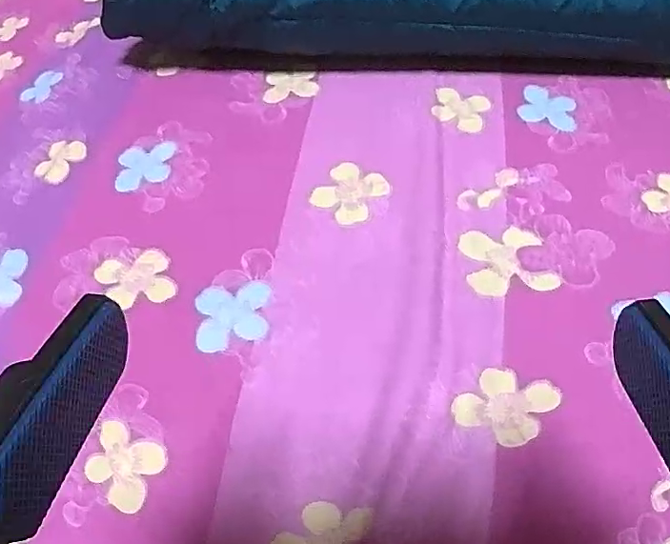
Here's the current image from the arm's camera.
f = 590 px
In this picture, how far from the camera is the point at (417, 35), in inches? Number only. 12.7
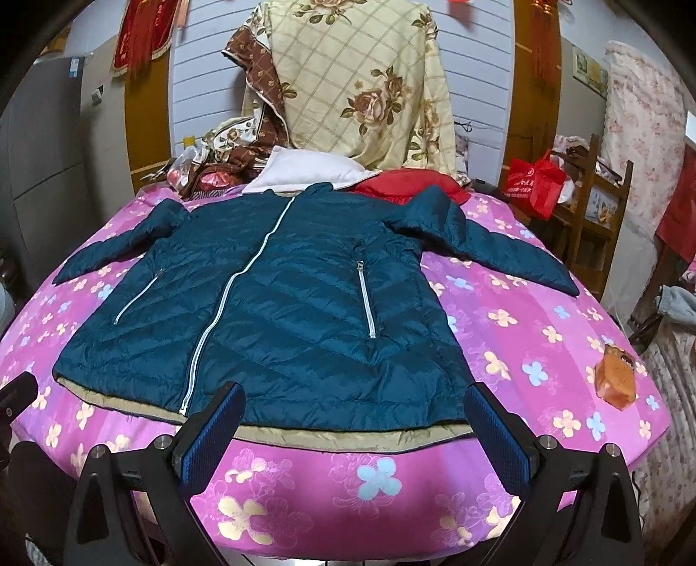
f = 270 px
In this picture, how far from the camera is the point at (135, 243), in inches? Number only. 17.2
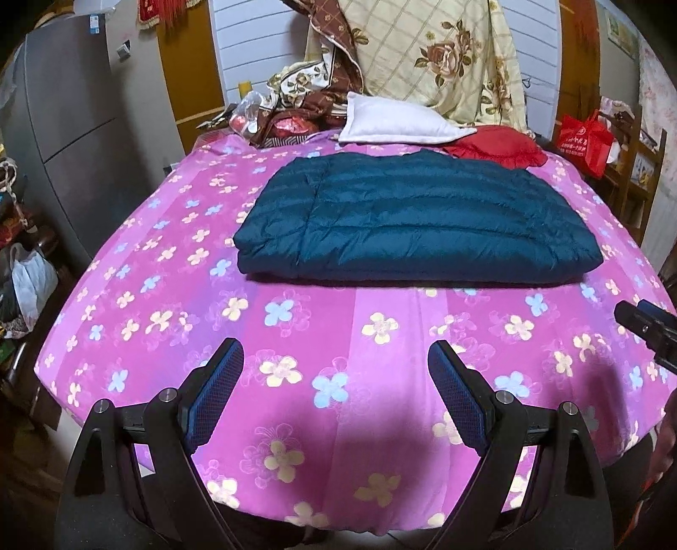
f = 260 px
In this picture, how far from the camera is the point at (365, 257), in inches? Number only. 11.5
